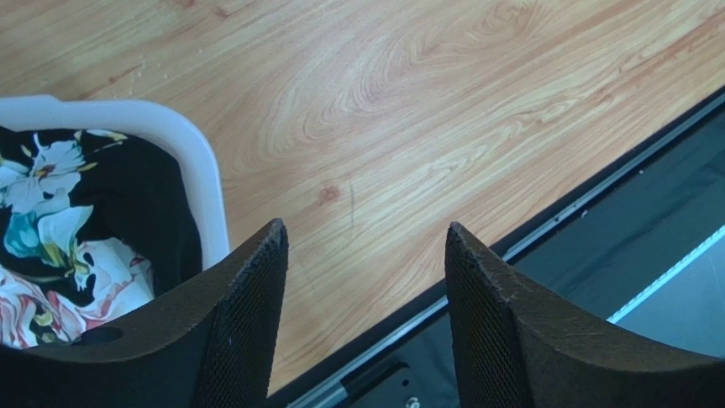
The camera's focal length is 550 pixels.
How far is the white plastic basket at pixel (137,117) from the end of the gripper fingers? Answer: 13.3 cm
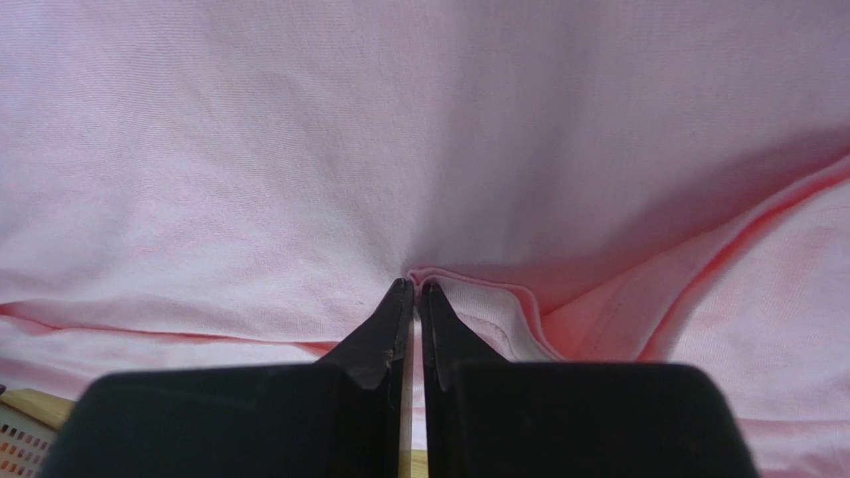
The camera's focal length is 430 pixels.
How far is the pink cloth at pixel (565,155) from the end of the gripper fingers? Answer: 6.9 cm
